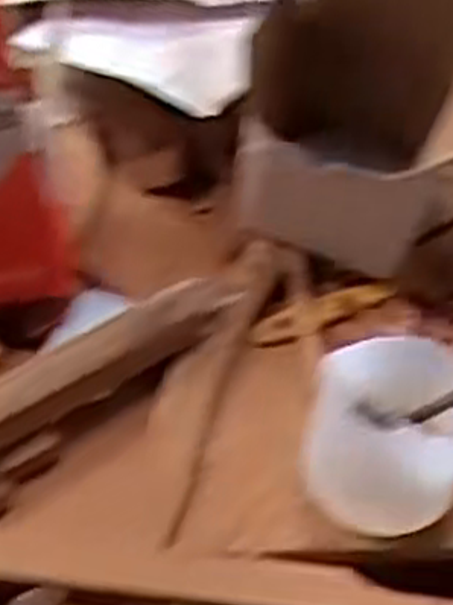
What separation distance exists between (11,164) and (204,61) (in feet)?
0.702

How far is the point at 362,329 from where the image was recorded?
741 mm

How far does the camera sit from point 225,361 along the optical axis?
0.725 m

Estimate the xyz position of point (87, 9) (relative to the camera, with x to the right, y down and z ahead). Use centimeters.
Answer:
(-10.3, -21.4, 84.0)

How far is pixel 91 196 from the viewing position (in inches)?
33.62

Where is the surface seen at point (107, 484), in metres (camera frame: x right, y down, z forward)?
(-0.074, 0.113, 0.682)

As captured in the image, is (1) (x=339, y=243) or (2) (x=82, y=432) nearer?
(2) (x=82, y=432)

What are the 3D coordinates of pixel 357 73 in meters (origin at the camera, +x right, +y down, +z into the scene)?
(0.089, -0.154, 0.786)

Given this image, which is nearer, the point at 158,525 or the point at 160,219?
the point at 158,525

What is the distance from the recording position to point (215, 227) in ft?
2.683

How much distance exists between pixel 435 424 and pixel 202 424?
151mm

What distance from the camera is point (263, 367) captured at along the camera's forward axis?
0.734 meters

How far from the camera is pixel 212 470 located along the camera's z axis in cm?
68.2

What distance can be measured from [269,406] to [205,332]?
64mm

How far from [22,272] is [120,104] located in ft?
0.581

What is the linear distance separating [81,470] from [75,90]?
0.981ft

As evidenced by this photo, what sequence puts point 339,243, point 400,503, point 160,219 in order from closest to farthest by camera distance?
1. point 400,503
2. point 160,219
3. point 339,243

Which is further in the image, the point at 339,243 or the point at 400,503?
the point at 339,243

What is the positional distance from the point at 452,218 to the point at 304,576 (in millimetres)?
335

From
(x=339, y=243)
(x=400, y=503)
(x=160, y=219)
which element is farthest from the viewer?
(x=339, y=243)

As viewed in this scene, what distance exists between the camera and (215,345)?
72.8 cm

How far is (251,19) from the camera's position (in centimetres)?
78.3

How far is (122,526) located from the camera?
2.224 feet
